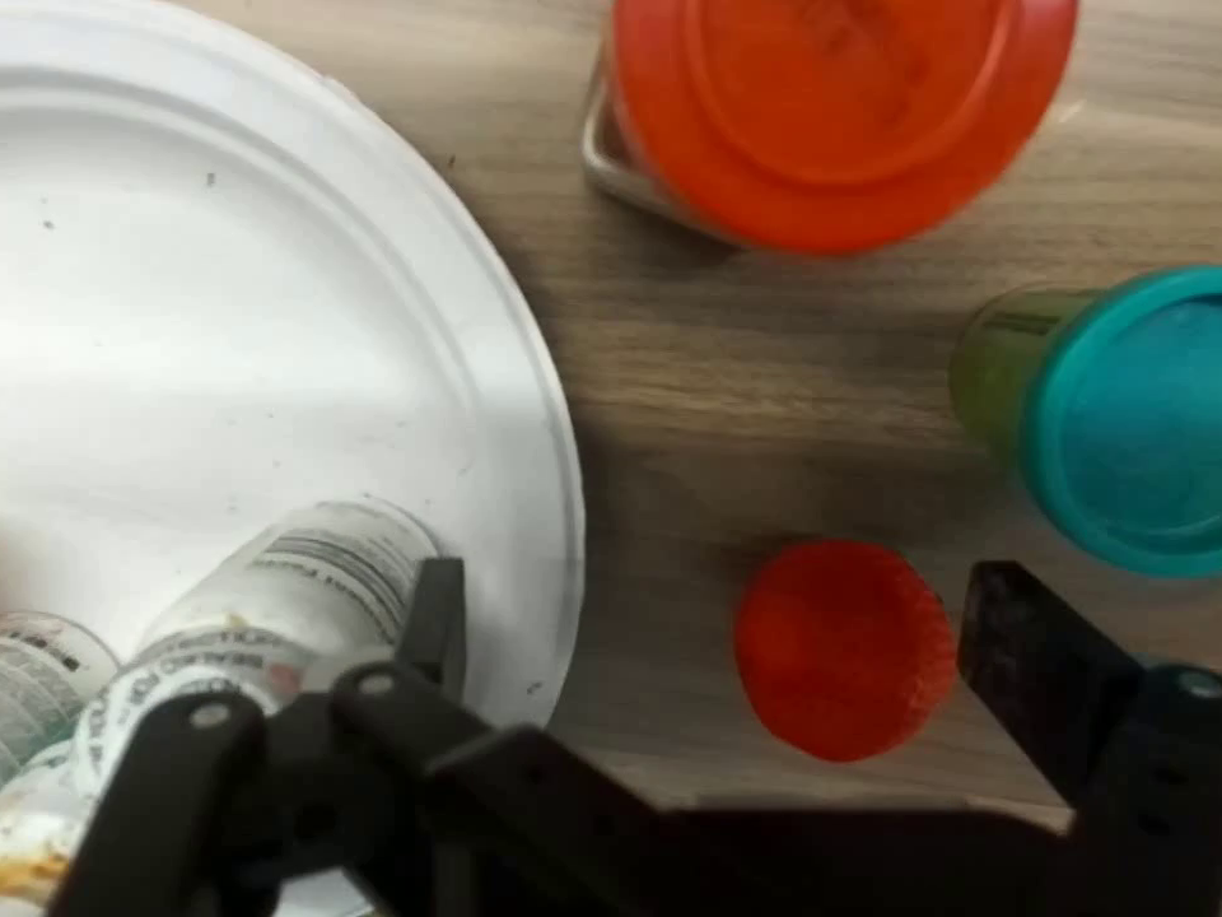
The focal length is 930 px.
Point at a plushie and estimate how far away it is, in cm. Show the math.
Position in the image: (843, 648)
Edge pixels: (764, 564), (916, 732)
Size in pixels = sqrt((916 - 764)**2 + (732 - 564)**2) = 227 px
Actual size ~ 4.3 cm
Depth = focal length * actual size / size in pixels = 930 * 4.3 / 227 = 17.6 cm
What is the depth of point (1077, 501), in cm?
15.4
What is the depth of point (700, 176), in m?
0.092
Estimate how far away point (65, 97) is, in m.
0.182
